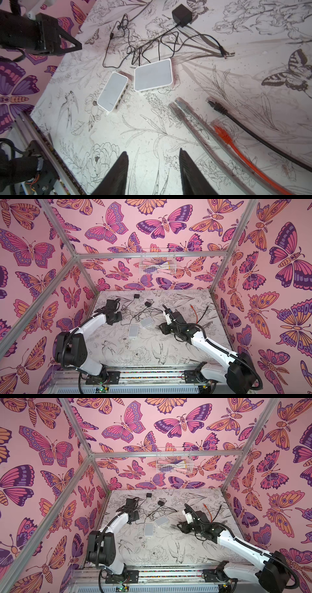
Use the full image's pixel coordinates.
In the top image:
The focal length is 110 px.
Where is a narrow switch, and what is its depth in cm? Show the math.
Location: (113, 91)
Endpoints: (105, 109), (123, 75)
Span in the image = √((123 - 105)² + (109 - 75)²) = 38 px
True span ≈ 10.4 cm
Distance = focal length × true span / span in the image = 110 × 10.4 / 38 = 30.1 cm
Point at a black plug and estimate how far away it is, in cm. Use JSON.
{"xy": [213, 102], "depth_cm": 22.6}
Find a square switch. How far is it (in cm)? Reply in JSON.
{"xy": [153, 75], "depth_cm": 28.1}
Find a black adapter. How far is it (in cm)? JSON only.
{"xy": [181, 15], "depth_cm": 30.0}
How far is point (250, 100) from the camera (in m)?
0.211
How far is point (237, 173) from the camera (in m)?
0.188
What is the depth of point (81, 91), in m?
0.398
